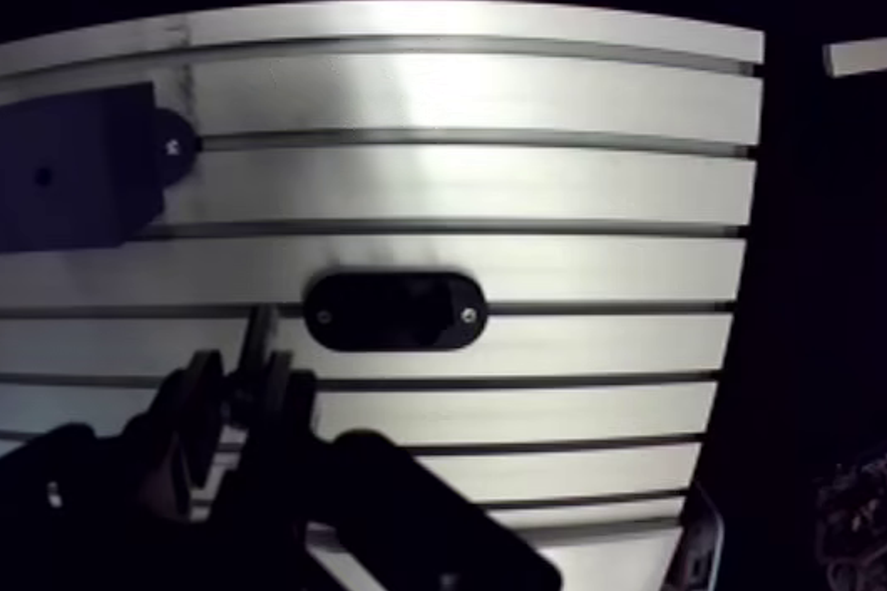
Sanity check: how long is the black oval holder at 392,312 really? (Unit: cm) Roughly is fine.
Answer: About 10 centimetres
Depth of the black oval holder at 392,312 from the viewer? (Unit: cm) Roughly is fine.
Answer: About 35 centimetres
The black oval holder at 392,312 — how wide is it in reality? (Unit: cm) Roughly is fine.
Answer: About 4 centimetres
